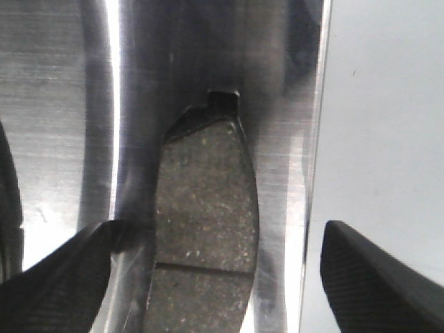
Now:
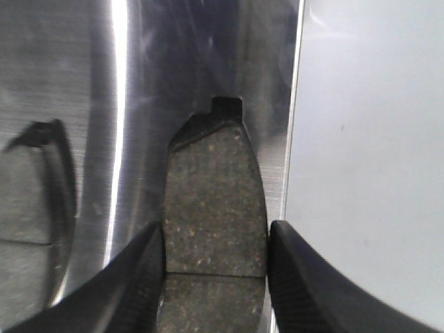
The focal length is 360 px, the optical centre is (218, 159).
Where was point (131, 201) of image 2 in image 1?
[95, 202]
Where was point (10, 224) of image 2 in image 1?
out of view
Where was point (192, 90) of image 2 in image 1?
[174, 35]
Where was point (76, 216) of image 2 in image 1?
[21, 223]
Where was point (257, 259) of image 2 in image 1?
moved
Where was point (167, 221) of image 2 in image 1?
on the gripper
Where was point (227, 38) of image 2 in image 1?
out of view
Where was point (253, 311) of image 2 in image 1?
moved
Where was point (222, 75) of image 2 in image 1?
[218, 9]
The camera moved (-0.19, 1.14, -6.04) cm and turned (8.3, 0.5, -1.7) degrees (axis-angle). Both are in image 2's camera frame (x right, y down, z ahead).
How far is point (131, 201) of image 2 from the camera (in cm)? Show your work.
Match in image 1: (95, 202)
Lens distortion: small
Corrected for the turn = (95, 202) rotated by (-8.3, -0.5, 1.7) degrees = (86, 253)
Parallax in y = 253 - 201 = 52 px
Pixels from centre = 253 - 159 = 94 px
Depth = (focal length * move down - pixels from centre * move ahead) / parallax = (360 * 1.14 - 94 * (-6.04)) / 52 = (410.4 - (-567.76)) / 52 = 978.16 / 52 = 18.8 cm
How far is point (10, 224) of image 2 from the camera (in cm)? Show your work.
Match in image 1: out of view, so can't triangulate
Depth ≈ 18.7 cm
